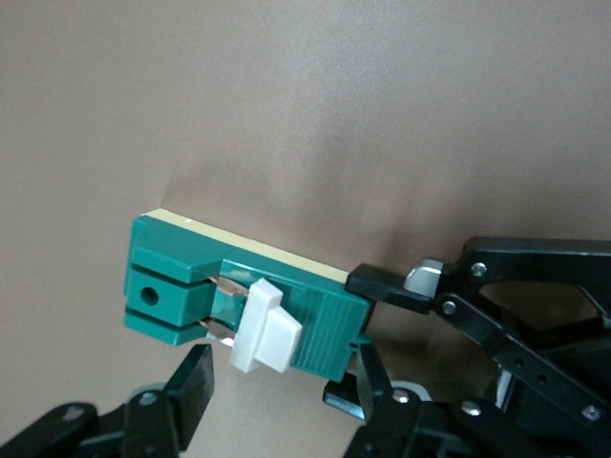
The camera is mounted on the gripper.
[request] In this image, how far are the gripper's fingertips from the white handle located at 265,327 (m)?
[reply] 0.025
